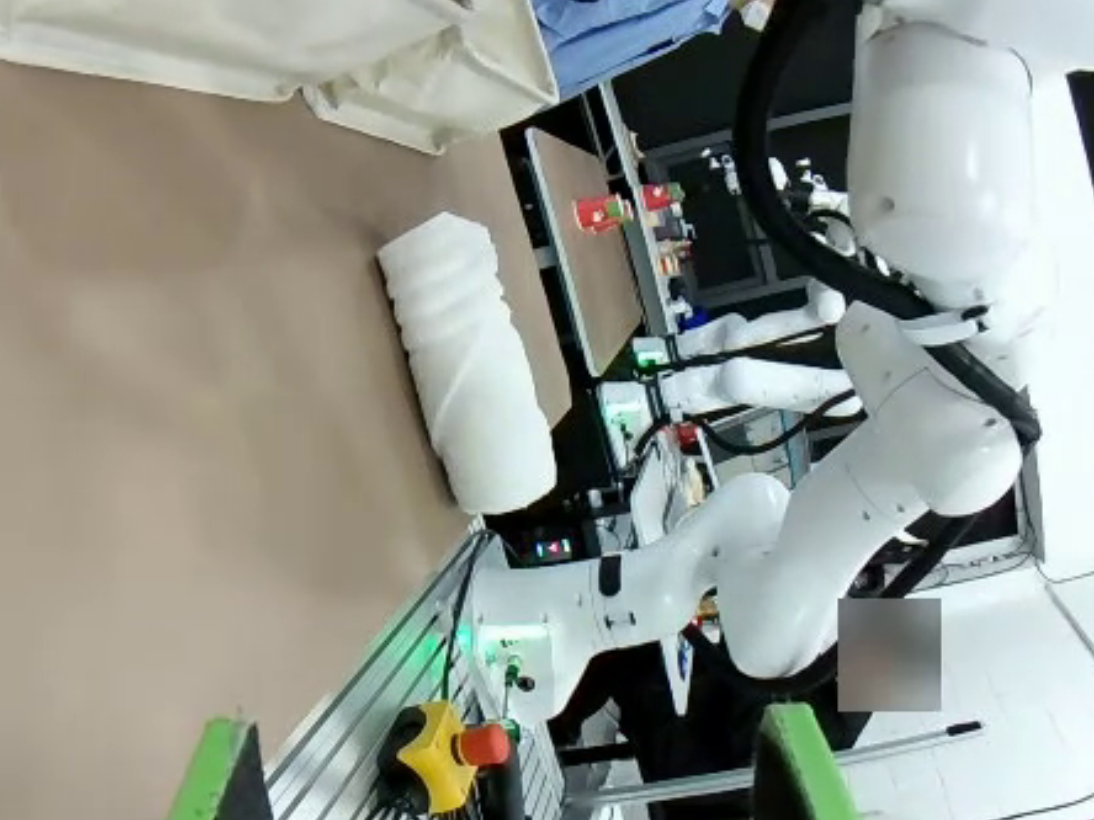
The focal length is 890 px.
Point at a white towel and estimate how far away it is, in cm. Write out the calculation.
Position in the image: (471, 363)
Opposite edges: (421, 225), (518, 509)
Size in the image = √((518 - 421)² + (509 - 225)²) = 300 px
Real size ≈ 20.9 cm
Distance from the camera = focal length · real size / size in the image = 890 · 20.9 / 300 = 62.0 cm
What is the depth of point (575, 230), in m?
2.186
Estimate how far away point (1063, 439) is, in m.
3.833
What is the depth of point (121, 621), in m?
0.314
